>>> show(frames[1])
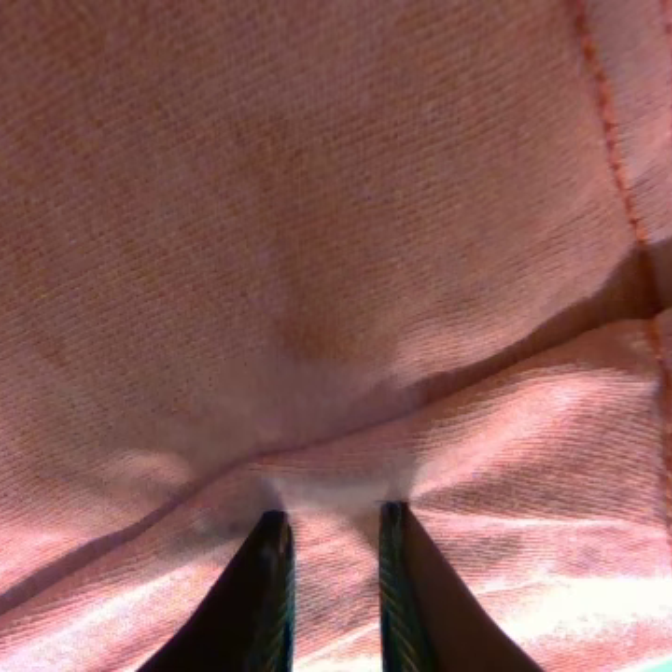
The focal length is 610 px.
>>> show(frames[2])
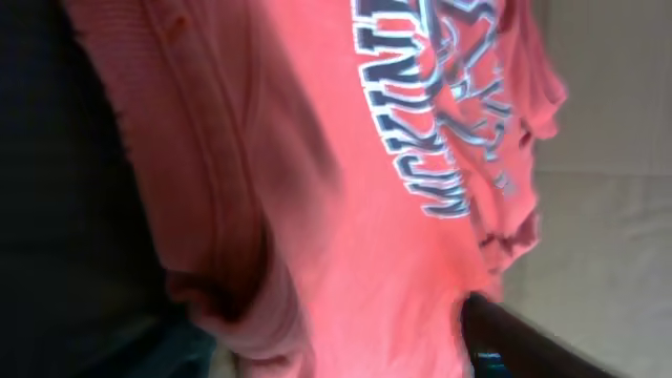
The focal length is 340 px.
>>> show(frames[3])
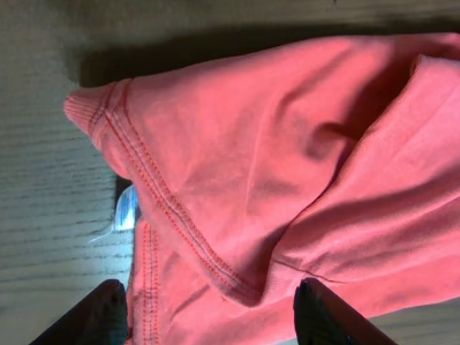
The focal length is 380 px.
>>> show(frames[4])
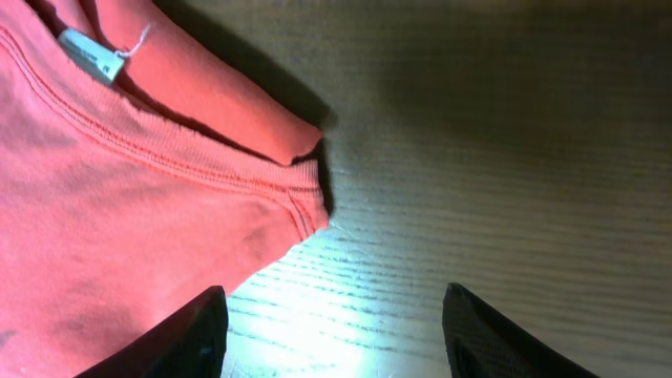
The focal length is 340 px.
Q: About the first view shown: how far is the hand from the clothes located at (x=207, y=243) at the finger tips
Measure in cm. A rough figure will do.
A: 5 cm
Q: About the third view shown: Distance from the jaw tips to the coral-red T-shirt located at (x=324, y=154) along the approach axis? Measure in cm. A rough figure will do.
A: 11 cm
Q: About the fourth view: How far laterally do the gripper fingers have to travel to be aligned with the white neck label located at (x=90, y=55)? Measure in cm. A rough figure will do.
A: left 11 cm
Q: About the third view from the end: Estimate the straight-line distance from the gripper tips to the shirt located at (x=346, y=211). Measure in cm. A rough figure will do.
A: 6 cm
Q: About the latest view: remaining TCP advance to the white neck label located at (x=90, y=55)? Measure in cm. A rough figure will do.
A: 9 cm
